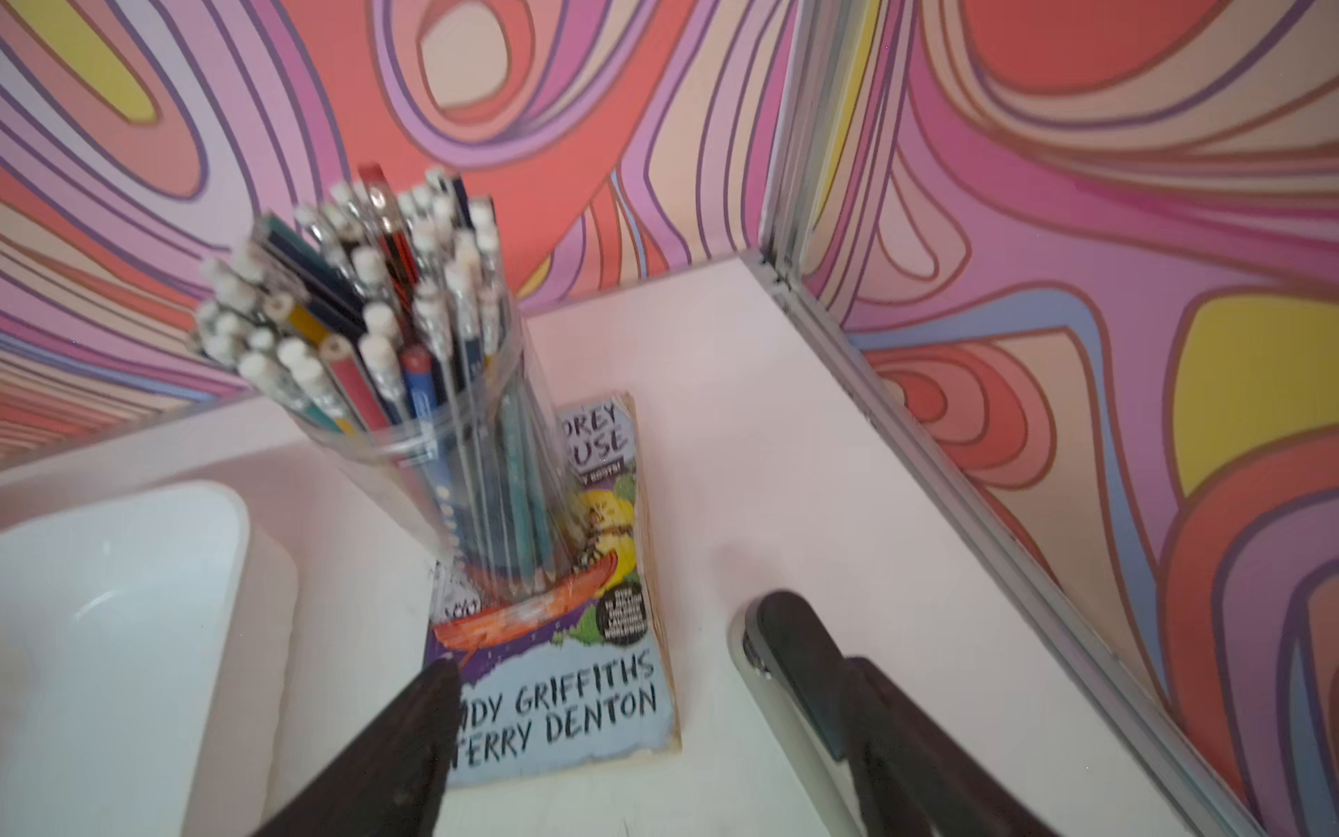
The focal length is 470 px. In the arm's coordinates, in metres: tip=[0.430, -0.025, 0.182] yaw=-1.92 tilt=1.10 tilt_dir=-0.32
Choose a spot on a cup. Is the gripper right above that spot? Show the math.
Cup: at (492, 508)
Going straight down, the gripper lands at: (657, 741)
Offset right in the image ≈ -0.065 m
Offset up in the image ≈ 0.072 m
Image right, in the arm's axes = (cos(yaw), sin(yaw)) = (cos(-1.92), sin(-1.92)) = (-0.342, -0.940)
Image up, in the arm's axes = (-sin(yaw), cos(yaw)) = (0.940, -0.342)
Move = offset right * image right + offset up * image up = -0.065 * (-0.342, -0.940) + 0.072 * (0.940, -0.342) = (0.090, 0.036) m
New position = tip + move = (0.430, -0.025) + (0.090, 0.036) = (0.520, 0.011) m
Length of the move = sqrt(0.090^2 + 0.036^2) = 0.097 m
Lined up (within 0.02 m)? 0.097 >= 0.02, so no
